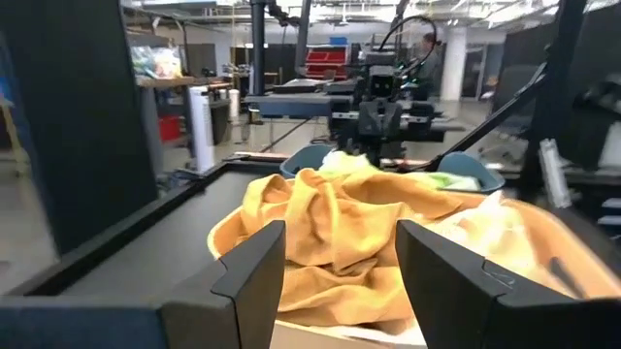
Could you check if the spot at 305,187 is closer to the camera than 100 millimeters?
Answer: nope
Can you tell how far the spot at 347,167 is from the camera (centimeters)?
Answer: 43.2 centimeters, roughly.
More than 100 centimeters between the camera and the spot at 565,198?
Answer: nope
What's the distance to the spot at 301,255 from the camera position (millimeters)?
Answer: That's 252 millimeters.
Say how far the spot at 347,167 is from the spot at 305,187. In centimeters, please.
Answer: roughly 17.9 centimeters
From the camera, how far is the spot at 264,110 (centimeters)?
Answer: That's 121.8 centimeters.
